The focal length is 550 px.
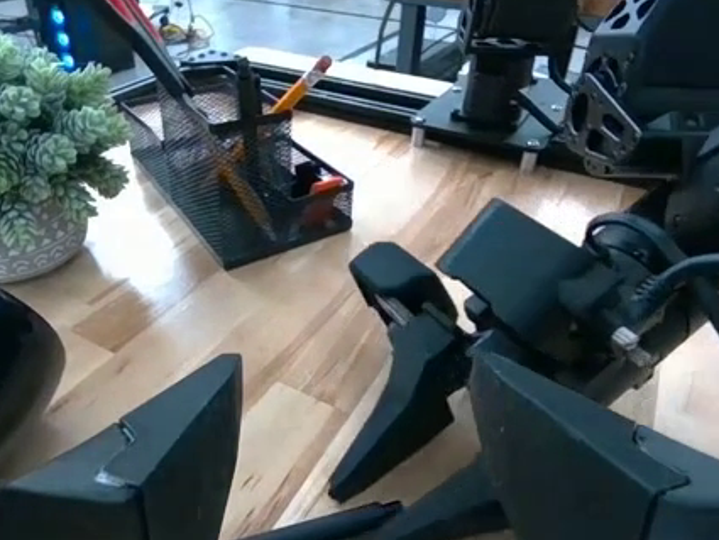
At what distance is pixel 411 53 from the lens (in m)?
1.589

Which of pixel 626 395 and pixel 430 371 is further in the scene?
pixel 626 395

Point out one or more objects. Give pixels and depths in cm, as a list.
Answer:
- pencil (300, 83): 30.7 cm

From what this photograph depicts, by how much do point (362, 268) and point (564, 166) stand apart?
325mm

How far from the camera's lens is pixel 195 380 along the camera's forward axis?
0.285ft

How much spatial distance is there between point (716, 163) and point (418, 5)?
1465mm

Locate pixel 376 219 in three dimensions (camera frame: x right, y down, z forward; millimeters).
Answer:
(12, -39, 430)

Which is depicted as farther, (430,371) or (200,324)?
(200,324)

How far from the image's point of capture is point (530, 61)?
19.98 inches

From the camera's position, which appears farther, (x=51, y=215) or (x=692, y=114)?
(x=51, y=215)

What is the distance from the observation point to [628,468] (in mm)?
64

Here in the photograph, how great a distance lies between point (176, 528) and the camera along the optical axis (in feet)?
0.217

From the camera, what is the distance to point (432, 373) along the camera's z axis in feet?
0.724

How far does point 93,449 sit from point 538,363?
16.6 cm

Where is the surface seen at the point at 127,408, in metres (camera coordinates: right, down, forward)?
(-0.116, 0.070, 0.264)

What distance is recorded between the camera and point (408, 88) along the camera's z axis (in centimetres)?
66.4

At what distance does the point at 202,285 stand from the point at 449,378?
0.615 ft

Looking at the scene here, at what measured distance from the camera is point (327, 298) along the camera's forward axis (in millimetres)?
348
